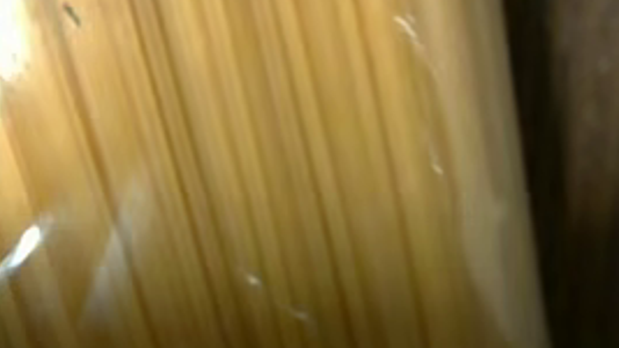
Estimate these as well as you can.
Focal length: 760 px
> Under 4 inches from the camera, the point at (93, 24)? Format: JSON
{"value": true}
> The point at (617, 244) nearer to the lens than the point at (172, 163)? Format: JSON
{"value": false}
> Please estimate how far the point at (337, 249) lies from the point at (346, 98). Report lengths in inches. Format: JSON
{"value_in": 0.6}
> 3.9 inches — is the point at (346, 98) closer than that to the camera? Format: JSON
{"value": true}
